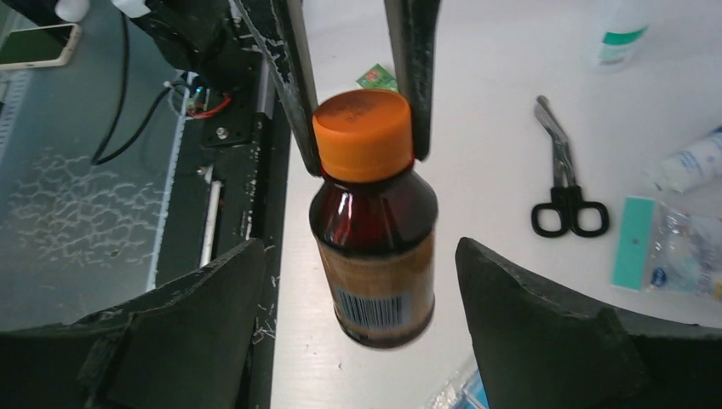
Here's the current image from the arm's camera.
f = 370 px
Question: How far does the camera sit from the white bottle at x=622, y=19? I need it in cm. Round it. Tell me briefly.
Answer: 30 centimetres.

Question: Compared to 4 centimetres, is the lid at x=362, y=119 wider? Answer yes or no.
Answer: no

